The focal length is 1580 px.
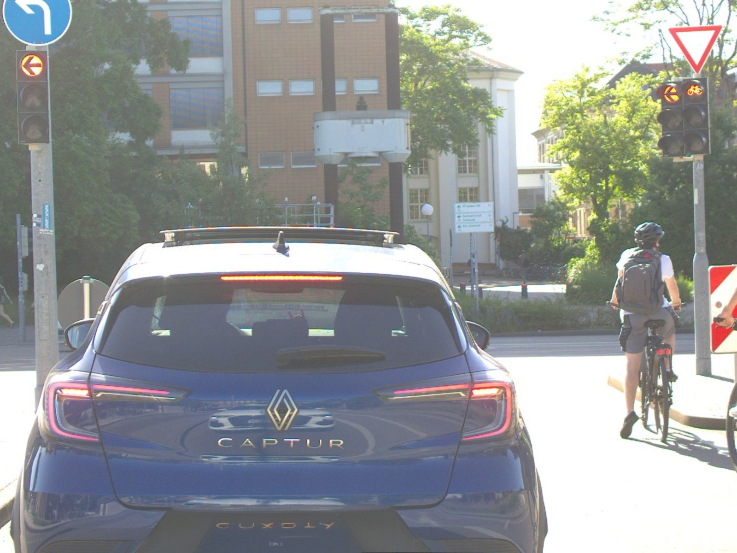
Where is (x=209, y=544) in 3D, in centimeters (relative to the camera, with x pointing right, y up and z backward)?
(-49, -82, -487)

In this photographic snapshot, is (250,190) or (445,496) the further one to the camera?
(250,190)

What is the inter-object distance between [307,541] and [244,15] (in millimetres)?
75756

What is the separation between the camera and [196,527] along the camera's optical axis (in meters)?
4.84

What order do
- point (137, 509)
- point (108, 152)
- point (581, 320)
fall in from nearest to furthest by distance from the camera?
point (137, 509) → point (581, 320) → point (108, 152)

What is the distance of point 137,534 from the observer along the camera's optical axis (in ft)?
15.8

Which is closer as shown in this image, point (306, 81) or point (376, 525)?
point (376, 525)

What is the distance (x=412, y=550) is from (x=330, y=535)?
286 millimetres

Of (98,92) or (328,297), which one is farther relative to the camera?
(98,92)

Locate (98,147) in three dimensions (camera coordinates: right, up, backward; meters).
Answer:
(-9.12, 4.34, -53.09)

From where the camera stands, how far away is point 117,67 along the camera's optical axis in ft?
181

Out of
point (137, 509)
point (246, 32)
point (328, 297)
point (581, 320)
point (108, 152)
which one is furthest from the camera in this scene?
point (246, 32)

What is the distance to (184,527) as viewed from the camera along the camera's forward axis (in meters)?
4.82

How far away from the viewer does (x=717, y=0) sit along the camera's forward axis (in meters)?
70.3

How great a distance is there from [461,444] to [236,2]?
75.9 metres

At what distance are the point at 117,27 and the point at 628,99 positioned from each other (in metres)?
32.9

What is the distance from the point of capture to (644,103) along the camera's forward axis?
261 ft

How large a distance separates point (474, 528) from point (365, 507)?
36 cm

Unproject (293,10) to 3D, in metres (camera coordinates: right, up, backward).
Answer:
(-3.79, 13.29, -79.43)

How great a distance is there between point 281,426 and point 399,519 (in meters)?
0.46

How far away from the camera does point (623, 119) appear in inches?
3108

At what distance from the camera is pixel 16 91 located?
59.8m

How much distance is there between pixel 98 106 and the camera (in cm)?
5330
